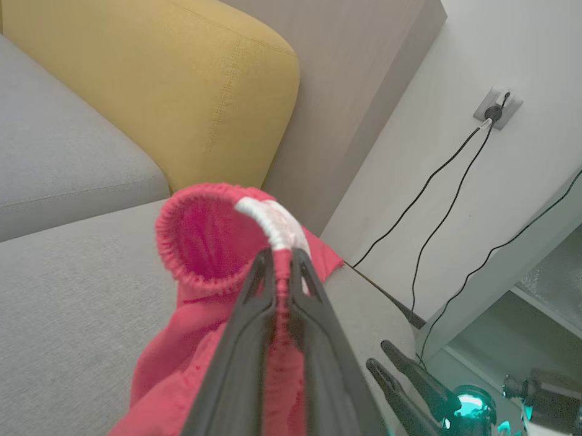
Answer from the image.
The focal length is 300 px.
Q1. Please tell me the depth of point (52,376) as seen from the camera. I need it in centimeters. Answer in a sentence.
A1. It's about 24.8 centimetres away.

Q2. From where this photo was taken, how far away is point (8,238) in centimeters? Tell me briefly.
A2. Approximately 45.0 centimetres.

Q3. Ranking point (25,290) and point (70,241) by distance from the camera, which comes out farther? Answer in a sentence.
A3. The farther one is point (70,241).

